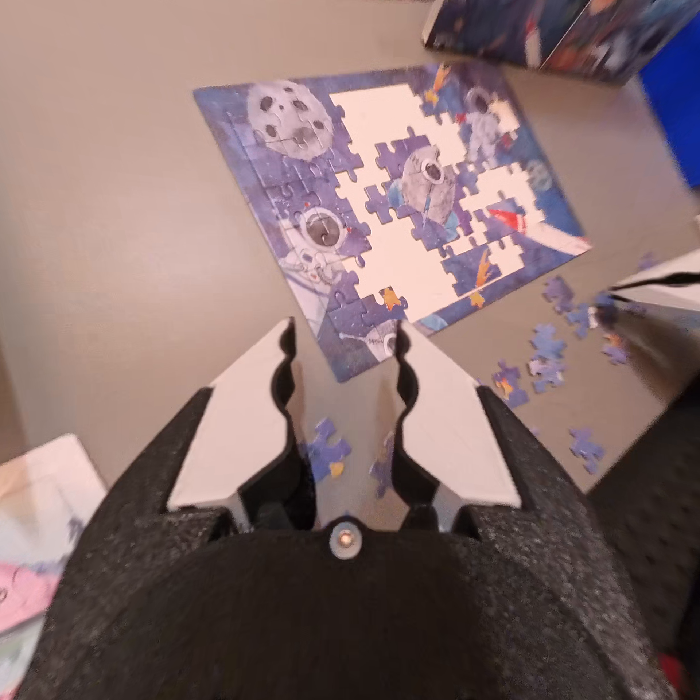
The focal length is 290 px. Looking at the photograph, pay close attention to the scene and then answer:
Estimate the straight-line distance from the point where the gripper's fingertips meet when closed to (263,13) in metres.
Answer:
0.25

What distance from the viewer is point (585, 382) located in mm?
266

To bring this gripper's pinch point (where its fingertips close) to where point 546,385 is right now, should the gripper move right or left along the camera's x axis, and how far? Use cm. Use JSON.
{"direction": "right", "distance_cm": 16.7}

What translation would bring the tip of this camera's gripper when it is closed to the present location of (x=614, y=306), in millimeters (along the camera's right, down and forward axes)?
(266, -29, 143)

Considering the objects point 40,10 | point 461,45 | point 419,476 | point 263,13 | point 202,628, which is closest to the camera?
point 202,628

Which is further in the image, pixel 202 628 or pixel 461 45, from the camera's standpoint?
pixel 461 45

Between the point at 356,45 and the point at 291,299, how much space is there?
227mm

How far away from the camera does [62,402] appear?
144mm

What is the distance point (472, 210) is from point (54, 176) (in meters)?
0.28

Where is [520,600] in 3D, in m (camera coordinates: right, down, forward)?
(0.026, 0.038, 0.045)

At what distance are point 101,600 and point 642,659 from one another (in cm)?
8.3

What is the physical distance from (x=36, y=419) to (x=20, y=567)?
64mm

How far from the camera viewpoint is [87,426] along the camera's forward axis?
0.15 meters

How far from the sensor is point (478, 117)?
27.5 centimetres

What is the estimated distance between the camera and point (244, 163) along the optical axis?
0.637ft

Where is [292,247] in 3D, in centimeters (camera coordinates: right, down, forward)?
(-3.8, -6.9, 19.6)

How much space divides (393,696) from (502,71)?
0.44m

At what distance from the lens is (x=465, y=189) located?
0.26 m

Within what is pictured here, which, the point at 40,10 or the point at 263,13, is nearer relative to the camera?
the point at 40,10

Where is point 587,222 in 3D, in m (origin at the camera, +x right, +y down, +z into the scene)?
(0.246, -0.132, 0.303)

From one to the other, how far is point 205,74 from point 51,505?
0.27 m

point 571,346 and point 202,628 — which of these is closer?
point 202,628

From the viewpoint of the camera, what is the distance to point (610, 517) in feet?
0.75

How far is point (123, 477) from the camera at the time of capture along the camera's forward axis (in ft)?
0.21

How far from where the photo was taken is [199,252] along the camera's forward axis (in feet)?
0.58

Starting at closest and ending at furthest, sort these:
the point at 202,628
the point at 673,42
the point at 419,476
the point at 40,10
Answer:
the point at 202,628 → the point at 419,476 → the point at 40,10 → the point at 673,42

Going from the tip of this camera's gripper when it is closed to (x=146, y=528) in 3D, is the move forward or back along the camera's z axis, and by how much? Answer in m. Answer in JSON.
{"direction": "back", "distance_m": 0.096}
